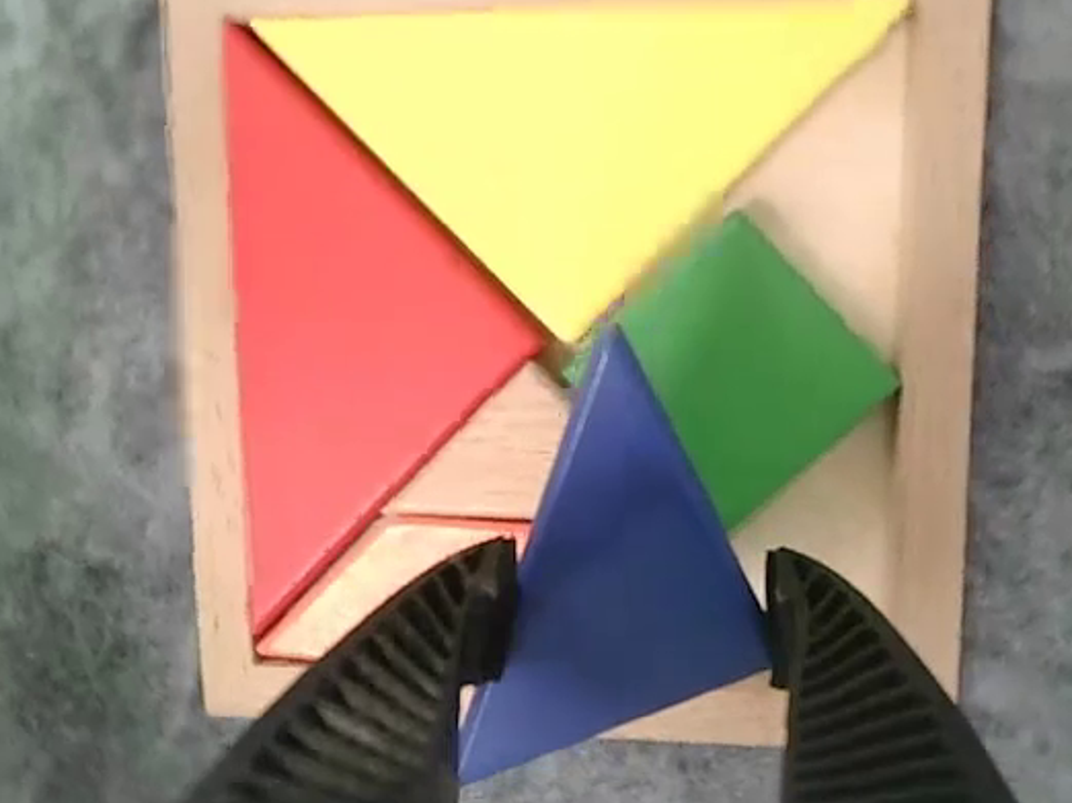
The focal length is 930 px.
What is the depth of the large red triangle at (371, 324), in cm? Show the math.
Physical span ≈ 4.7 cm
Endpoints: (237, 331), (526, 317)
Span in the image = √((526 - 237)² + (331 - 317)²) = 289 px
Distance from the camera = focal length × physical span / span in the image = 930 × 4.7 / 289 = 15.1 cm
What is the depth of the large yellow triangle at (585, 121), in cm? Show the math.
Physical span ≈ 4.5 cm
Endpoints: (580, 5), (594, 321)
Span in the image = √((594 - 580)² + (321 - 5)²) = 316 px
Distance from the camera = focal length × physical span / span in the image = 930 × 4.5 / 316 = 13.2 cm
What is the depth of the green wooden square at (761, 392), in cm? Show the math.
Physical span ≈ 3.5 cm
Endpoints: (662, 278), (818, 458)
Span in the image = √((818 - 662)² + (458 - 278)²) = 238 px
Distance from the camera = focal length × physical span / span in the image = 930 × 3.5 / 238 = 13.7 cm
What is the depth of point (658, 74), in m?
0.133
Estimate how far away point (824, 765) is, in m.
0.087
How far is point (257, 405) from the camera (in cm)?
14.8
